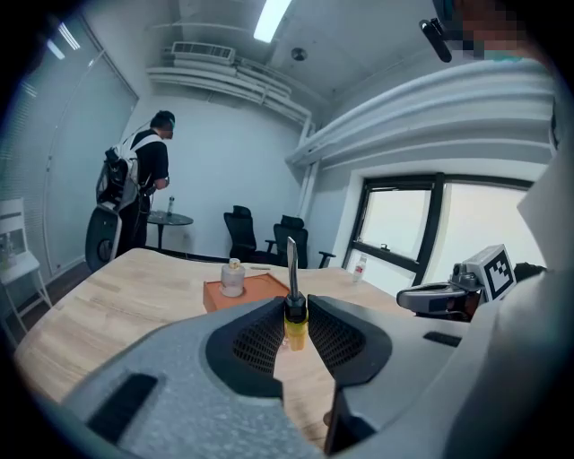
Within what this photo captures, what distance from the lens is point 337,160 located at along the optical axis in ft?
5.940

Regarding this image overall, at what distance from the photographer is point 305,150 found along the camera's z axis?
1712 mm

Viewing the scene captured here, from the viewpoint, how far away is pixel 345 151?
5.052ft

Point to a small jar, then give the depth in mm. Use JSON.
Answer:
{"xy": [233, 279], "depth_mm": 328}

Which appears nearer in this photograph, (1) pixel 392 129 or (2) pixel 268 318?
(2) pixel 268 318

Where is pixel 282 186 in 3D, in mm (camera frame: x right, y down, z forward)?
(-151, -778, 2316)

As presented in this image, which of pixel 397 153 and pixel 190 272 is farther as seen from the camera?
pixel 397 153

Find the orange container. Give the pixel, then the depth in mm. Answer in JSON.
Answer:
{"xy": [253, 290], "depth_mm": 394}

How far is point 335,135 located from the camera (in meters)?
1.278

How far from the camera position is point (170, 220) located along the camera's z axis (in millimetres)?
1217

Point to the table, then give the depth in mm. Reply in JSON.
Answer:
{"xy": [170, 220], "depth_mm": 1250}

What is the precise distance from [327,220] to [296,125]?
1.967m

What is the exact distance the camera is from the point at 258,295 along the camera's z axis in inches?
14.81

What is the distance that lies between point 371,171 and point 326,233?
95.9 cm

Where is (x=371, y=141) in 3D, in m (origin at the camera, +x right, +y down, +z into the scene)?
(0.856, -0.943, 1.158)

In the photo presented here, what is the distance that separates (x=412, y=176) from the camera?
107.6 cm

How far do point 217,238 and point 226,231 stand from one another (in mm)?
190

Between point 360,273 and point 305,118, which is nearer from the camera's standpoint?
point 360,273

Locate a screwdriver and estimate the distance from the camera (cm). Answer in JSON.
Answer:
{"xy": [294, 328], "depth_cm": 10.3}

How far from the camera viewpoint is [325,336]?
0.079 meters

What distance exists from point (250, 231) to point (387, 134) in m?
2.029
